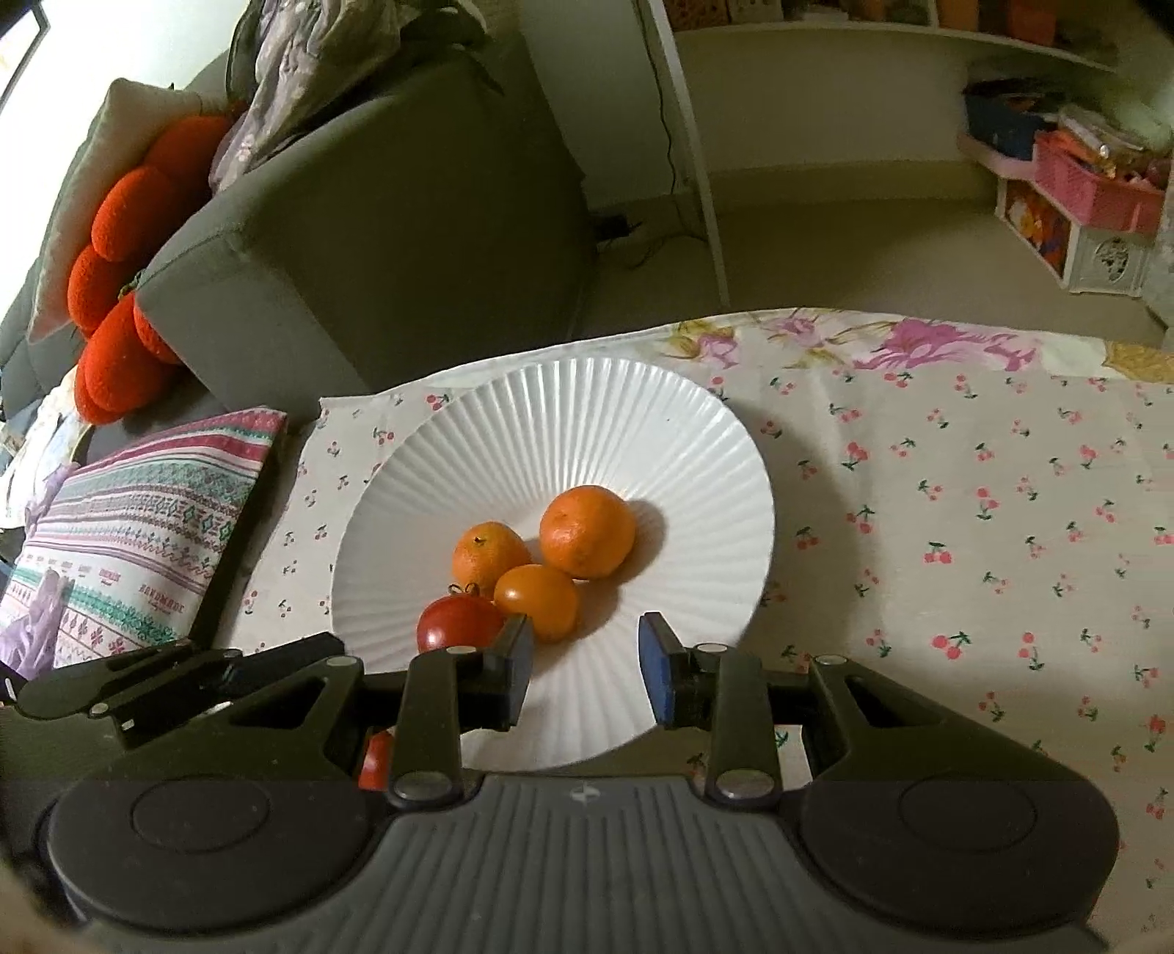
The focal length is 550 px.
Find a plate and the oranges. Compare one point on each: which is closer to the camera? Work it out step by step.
Plate: at (661, 440), depth ≈ 26.1 cm
Oranges: at (588, 533), depth ≈ 22.8 cm
Depths: 22.8 < 26.1
Closer: oranges
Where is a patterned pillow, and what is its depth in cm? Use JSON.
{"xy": [140, 528], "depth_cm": 32.0}
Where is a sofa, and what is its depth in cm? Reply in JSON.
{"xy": [382, 242], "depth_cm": 39.1}
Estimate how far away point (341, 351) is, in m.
0.364
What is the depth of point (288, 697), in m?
0.076
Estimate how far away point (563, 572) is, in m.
0.232
